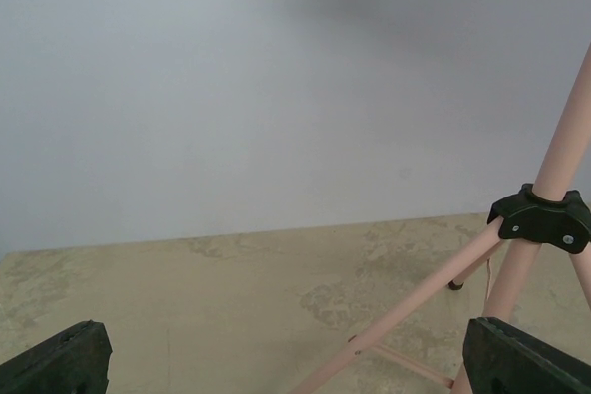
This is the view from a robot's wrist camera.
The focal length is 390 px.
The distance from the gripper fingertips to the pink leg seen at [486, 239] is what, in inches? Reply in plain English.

The separation between the fingertips and the pink leg seen at [486, 239] measures 8.8 inches.

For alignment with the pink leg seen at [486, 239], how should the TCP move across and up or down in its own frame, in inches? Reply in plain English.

The alignment correction needed for the pink leg seen at [486, 239] in the gripper's frame is 5.5 inches to the right and 2.6 inches down.

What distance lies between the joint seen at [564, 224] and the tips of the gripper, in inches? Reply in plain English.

The joint seen at [564, 224] lies roughly 9.4 inches from the fingertips.

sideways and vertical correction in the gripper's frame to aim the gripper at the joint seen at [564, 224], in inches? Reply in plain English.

To center the joint seen at [564, 224] on the tool axis, the gripper moves 7.1 inches to the right and 1.9 inches down.

